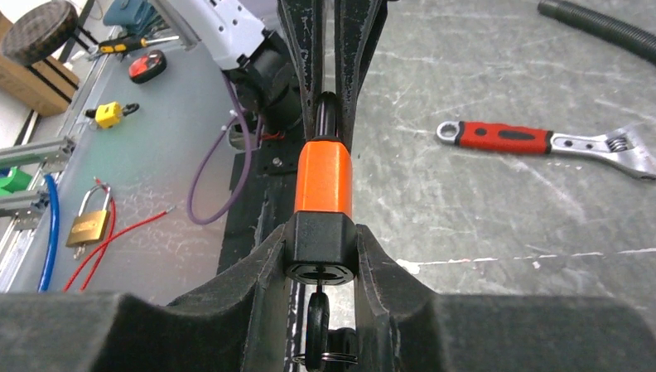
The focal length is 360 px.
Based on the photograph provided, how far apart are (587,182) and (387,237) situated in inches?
9.09

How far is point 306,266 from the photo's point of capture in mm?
108

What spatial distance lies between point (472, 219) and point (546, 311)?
1.330 ft

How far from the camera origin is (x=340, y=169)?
117mm

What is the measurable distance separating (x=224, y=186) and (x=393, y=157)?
25.5cm

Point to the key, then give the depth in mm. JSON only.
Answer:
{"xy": [316, 326], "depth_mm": 117}

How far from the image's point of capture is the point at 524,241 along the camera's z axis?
1.244 ft

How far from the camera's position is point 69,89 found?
216.0cm

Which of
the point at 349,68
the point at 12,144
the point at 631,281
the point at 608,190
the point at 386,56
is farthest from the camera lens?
the point at 12,144

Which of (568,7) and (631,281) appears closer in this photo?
(631,281)

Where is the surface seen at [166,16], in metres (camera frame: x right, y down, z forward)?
(-0.322, -0.338, 0.720)

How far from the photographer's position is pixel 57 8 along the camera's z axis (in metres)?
1.50

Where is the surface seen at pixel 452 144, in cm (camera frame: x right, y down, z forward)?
(16.2, -5.4, 46.3)

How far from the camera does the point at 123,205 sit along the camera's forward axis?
59.5 centimetres

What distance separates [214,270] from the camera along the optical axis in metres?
0.48

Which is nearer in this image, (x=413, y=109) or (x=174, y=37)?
(x=413, y=109)

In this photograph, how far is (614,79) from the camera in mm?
438

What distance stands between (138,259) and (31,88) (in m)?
2.41
